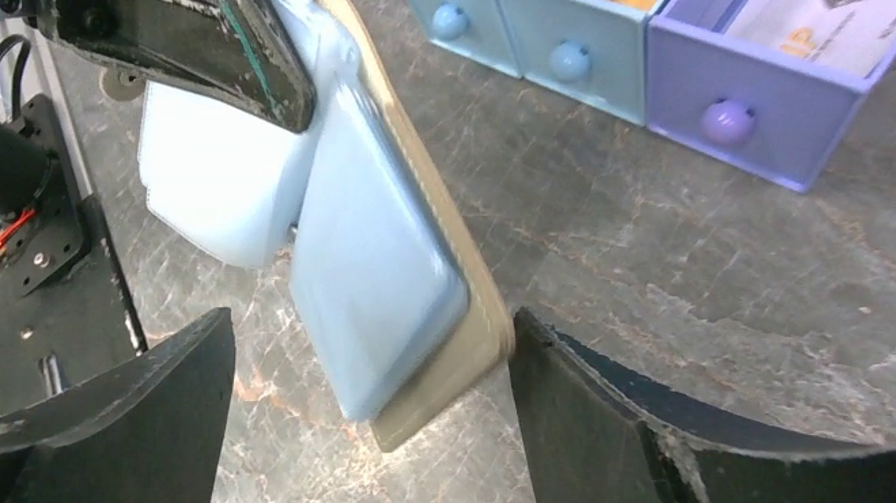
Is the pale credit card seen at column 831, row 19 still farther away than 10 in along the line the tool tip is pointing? No.
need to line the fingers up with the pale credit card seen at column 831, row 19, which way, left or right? right
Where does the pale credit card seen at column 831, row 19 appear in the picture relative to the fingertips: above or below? Above.
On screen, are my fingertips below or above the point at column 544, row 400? Above.
